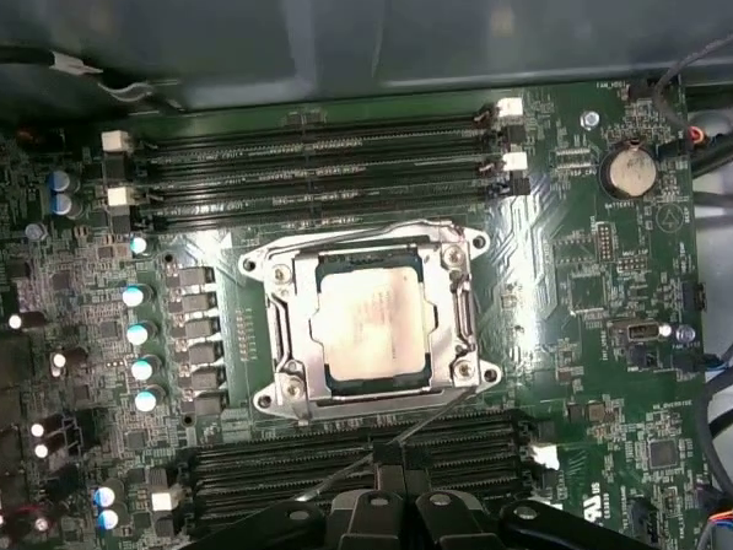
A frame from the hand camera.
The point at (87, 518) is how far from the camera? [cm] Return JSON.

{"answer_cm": 20.0}

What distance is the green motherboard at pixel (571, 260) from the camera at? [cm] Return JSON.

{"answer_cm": 20.7}

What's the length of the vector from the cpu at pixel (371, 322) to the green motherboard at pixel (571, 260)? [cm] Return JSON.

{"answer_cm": 9.1}

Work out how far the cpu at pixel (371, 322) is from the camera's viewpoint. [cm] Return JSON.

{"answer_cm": 19.5}

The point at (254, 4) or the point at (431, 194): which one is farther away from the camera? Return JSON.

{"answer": "point at (431, 194)"}

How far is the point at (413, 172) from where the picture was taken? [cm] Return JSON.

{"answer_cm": 20.1}

